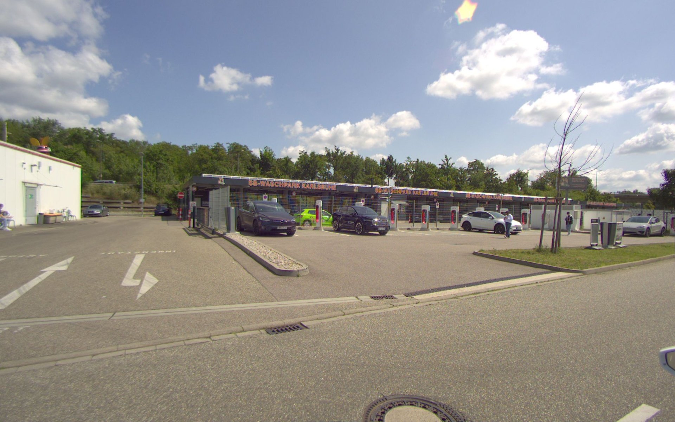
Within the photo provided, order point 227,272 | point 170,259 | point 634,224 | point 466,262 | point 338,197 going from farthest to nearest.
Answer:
point 338,197 > point 634,224 > point 466,262 > point 170,259 > point 227,272

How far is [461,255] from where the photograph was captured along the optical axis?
1184cm

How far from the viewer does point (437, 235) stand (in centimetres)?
1954

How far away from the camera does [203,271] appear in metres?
7.93

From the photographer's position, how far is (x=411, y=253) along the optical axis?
462 inches

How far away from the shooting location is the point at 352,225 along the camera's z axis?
19993 millimetres

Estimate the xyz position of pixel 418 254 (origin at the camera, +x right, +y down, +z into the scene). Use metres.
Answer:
(2.59, 1.30, 11.49)

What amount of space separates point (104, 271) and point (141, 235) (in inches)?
292

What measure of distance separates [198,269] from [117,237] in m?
7.85

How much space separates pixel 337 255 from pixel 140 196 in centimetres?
3987

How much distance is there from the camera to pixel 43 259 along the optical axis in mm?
8643

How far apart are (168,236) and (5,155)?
13.0 m

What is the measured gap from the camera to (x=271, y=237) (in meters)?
14.9

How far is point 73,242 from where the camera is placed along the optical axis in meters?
11.8

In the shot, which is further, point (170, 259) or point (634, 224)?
point (634, 224)

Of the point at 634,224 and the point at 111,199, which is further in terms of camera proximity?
the point at 111,199

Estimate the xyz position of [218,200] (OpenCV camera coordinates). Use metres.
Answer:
(-6.19, -0.64, 17.66)

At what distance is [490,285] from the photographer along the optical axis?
7444 millimetres

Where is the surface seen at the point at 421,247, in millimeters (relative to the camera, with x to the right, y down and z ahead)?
(3152, 1252, 13428)

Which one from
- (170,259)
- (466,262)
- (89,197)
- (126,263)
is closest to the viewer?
(126,263)

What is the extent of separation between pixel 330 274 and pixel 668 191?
37.3 meters

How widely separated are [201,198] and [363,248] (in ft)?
119
